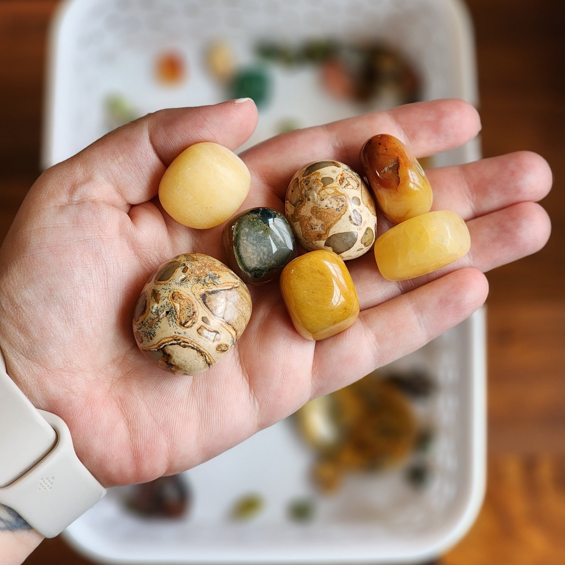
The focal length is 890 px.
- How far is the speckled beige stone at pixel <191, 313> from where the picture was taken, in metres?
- Roughly 0.254 metres from the viewpoint.
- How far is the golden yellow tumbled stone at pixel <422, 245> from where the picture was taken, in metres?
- Roughly 0.270 metres from the viewpoint.
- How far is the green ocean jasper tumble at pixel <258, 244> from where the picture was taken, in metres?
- Roughly 0.268 metres from the viewpoint.
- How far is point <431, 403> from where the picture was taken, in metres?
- Roughly 0.382 metres from the viewpoint.
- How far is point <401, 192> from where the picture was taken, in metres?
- Roughly 0.276 metres from the viewpoint.
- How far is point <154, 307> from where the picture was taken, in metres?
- Roughly 0.256 metres from the viewpoint.
